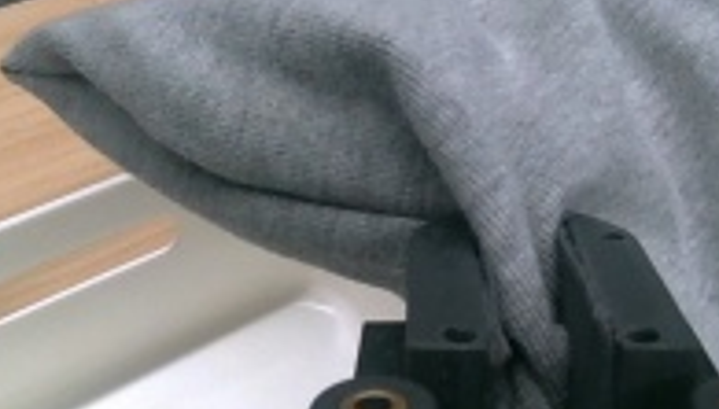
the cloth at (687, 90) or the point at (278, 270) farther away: the point at (278, 270)
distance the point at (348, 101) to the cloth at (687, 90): 7 centimetres
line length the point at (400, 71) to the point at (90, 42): 4 centimetres
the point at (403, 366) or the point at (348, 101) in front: the point at (403, 366)
